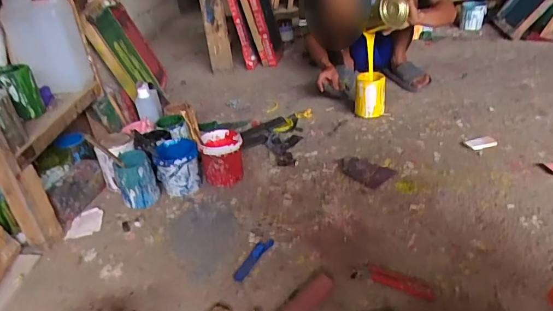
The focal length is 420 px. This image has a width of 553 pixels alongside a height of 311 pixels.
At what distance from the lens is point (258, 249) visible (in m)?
0.89

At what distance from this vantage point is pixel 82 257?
0.97 metres

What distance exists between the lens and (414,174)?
106.5 centimetres

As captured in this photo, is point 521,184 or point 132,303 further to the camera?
point 521,184

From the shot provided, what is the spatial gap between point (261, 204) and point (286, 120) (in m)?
0.39

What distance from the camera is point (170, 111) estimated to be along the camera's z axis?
50.38 inches

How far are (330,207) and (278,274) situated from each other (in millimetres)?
243

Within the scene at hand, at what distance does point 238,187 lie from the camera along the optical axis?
3.685ft

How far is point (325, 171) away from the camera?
1138 millimetres

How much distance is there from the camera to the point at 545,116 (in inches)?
47.37

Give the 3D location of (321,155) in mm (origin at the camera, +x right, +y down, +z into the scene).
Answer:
(132, 1, 1228)

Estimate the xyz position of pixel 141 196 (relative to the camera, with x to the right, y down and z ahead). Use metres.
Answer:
(-0.348, 0.105, 1.075)

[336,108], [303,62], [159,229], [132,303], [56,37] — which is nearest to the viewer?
[132,303]

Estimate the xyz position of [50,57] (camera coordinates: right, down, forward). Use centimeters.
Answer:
(-63.5, -27.7, 117.5)

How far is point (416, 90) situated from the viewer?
1420 millimetres

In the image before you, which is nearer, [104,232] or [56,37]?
[104,232]

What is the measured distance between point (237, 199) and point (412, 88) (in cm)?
73.9

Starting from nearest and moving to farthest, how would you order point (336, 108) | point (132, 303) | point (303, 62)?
point (132, 303) < point (336, 108) < point (303, 62)

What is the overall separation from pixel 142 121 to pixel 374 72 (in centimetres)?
74.4

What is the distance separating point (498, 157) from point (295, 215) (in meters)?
0.55

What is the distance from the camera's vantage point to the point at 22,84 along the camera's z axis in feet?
3.36

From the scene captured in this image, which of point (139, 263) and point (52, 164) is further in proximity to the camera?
point (52, 164)

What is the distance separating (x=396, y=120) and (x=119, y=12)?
3.933 feet
